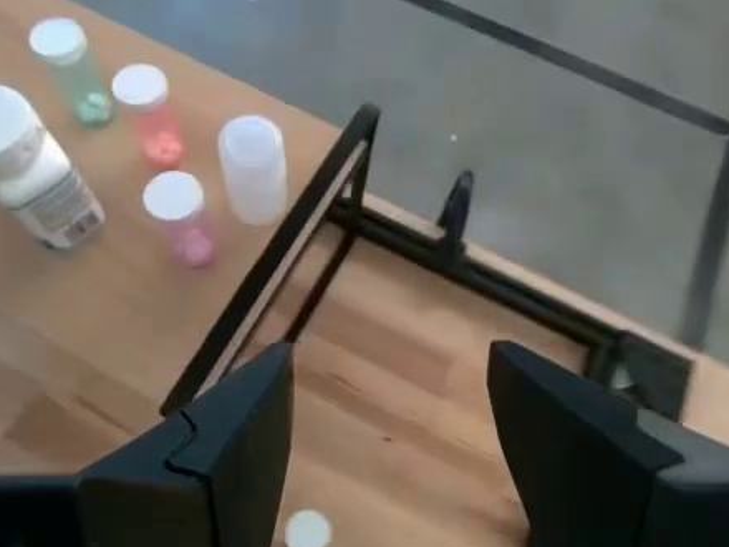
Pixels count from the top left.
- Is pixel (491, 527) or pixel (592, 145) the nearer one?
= pixel (491, 527)
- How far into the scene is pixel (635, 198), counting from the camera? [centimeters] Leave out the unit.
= 156.6
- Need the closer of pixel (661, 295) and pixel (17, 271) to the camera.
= pixel (17, 271)
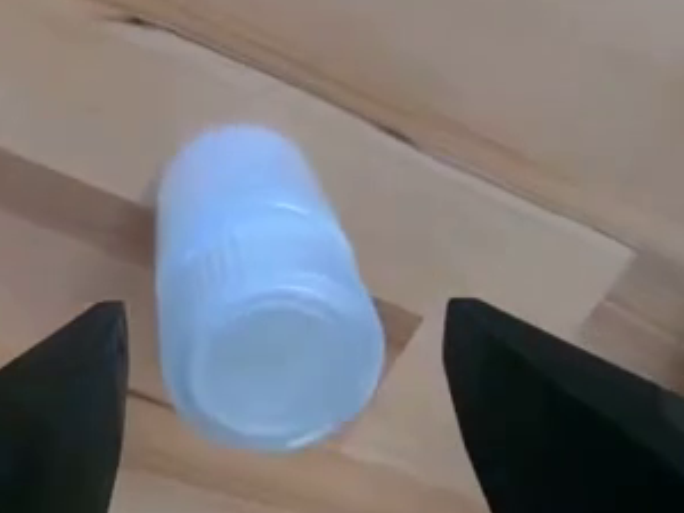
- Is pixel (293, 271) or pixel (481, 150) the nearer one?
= pixel (293, 271)
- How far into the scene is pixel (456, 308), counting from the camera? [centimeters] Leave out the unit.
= 11.0
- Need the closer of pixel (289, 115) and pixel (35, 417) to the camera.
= pixel (35, 417)
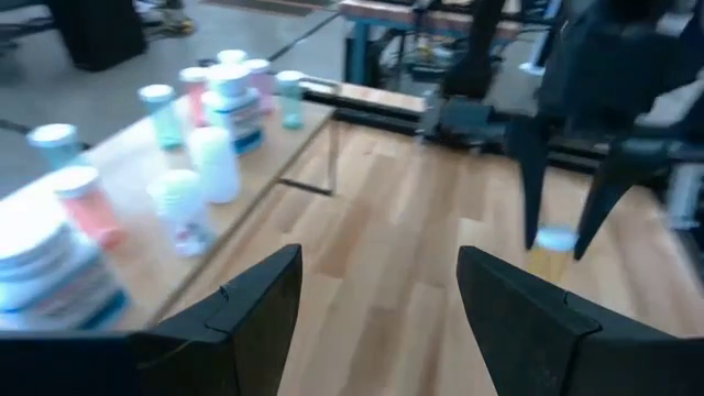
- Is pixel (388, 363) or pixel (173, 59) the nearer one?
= pixel (388, 363)
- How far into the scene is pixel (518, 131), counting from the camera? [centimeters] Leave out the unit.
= 24.3
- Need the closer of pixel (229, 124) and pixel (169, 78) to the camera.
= pixel (229, 124)
